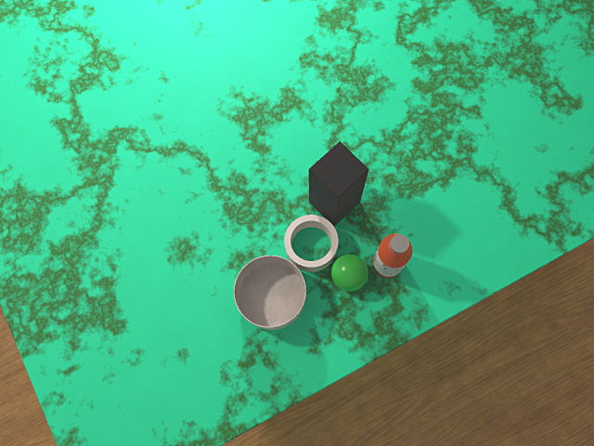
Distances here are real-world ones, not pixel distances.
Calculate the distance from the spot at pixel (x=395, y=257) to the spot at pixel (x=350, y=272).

about 10.1 centimetres

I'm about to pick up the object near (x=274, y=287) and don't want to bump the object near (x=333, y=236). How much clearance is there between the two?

about 0.7 centimetres

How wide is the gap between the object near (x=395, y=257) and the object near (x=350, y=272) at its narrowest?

about 1.6 centimetres

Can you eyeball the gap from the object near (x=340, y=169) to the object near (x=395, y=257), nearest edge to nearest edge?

about 9.2 centimetres

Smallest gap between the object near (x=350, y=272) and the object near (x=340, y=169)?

about 6.5 centimetres

